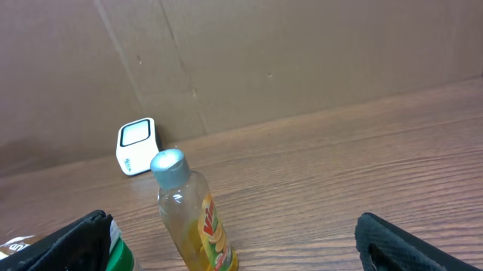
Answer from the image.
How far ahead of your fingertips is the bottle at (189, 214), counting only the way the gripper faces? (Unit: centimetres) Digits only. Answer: 9.8
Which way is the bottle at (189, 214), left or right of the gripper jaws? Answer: left
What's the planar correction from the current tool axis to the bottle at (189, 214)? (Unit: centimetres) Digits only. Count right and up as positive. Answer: [-4.6, -8.6]
